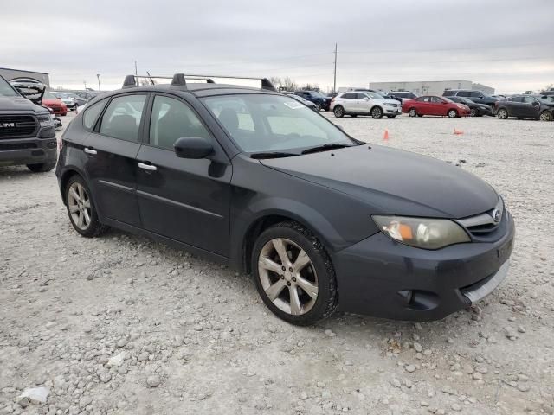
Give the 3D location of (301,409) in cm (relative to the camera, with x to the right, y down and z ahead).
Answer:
(13, 105, 235)

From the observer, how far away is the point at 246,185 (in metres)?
3.15

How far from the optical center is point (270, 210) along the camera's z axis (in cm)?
299

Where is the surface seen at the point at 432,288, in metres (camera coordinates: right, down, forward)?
(0.88, 0.46, 2.56)

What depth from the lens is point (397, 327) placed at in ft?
10.2

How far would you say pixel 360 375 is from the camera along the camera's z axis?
2.62 meters

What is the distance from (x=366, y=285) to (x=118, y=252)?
2739 mm

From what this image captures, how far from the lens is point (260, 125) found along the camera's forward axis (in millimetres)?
3795

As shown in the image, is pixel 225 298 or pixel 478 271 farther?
pixel 225 298

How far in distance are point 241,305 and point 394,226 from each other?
1384 mm

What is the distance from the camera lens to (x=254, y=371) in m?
2.66

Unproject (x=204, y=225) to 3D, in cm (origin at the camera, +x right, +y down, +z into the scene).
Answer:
(-55, 14, 345)

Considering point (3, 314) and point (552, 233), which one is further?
point (552, 233)

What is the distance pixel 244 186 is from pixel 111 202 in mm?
1745

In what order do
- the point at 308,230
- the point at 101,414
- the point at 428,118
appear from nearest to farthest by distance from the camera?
the point at 101,414
the point at 308,230
the point at 428,118

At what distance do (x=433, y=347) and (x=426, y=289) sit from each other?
0.56 metres

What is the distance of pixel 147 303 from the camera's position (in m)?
3.46

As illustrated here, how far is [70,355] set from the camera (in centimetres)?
279

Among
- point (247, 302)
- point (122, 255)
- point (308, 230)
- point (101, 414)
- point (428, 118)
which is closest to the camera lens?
point (101, 414)

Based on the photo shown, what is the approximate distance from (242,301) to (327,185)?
3.99 ft

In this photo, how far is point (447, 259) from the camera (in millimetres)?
2543

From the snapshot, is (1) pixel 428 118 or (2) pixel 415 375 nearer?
(2) pixel 415 375

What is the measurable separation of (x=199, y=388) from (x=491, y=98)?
33.4 metres
